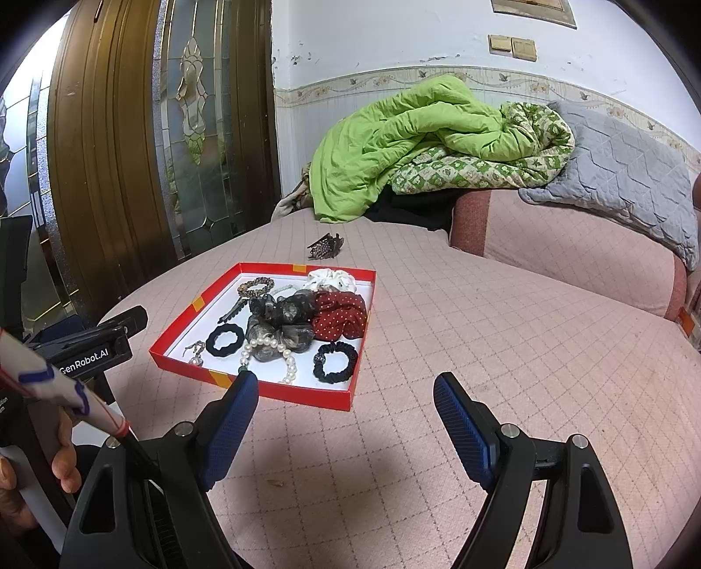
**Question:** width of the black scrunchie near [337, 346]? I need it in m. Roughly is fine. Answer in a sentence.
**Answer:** In reality, the black scrunchie near [337, 346] is 0.05 m wide.

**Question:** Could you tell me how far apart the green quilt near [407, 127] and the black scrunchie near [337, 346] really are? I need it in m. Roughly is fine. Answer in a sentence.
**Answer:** In the real scene, the green quilt near [407, 127] and the black scrunchie near [337, 346] are separated by 0.66 m, point to point.

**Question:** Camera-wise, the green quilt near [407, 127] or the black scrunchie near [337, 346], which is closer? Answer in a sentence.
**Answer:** In this photo, of the green quilt near [407, 127] and the black scrunchie near [337, 346], the one closer to the camera is the black scrunchie.

